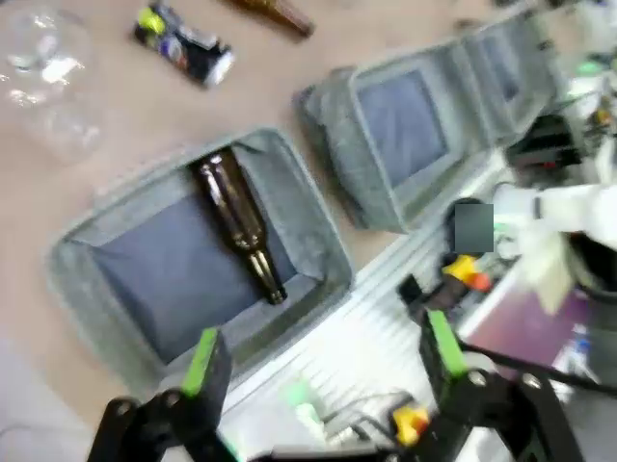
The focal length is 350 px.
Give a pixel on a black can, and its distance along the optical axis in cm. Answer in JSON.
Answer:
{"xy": [184, 45], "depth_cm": 34.3}

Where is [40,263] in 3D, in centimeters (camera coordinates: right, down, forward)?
(-30.3, 3.1, 31.4)

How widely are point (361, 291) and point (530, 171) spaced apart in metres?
2.077

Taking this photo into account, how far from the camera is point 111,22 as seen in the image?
33.4 cm

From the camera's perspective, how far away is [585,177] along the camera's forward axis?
1543 mm

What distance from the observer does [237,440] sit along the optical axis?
546mm

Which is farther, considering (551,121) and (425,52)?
(551,121)

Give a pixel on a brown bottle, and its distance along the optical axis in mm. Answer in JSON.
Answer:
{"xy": [239, 221], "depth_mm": 371}

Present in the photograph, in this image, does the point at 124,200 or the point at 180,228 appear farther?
the point at 180,228

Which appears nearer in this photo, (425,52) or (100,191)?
(100,191)

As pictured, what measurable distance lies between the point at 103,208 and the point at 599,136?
2332mm

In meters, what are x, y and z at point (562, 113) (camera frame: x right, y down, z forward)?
(1.327, -0.645, 1.412)

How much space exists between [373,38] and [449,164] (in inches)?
10.13

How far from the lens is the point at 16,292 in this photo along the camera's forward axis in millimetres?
299

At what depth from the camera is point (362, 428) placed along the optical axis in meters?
0.675

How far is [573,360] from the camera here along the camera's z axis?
0.976 m

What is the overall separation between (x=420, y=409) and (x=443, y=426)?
77.8 centimetres

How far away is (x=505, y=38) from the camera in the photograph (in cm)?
67.6

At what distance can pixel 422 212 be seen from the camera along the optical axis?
467 millimetres
